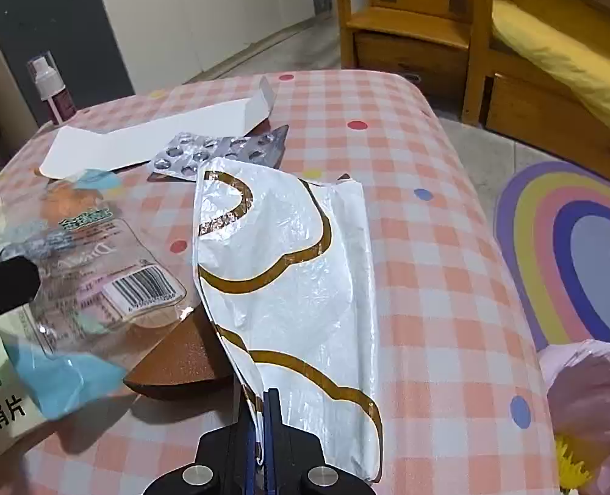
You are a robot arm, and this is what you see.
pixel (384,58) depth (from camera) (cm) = 122.8
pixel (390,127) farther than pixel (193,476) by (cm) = 20.5
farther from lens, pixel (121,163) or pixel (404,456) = pixel (121,163)
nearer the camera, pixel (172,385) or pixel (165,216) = pixel (172,385)
